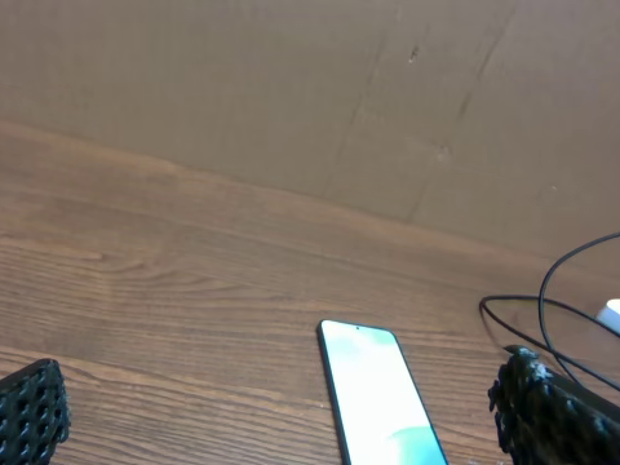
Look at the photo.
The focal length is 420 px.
Up/down to aim the gripper at the phone (camera frame) ... Down.
the phone left/right of gripper ... Right.
forward gap from the gripper tips along the tool axis to the phone ... 14.7 centimetres.
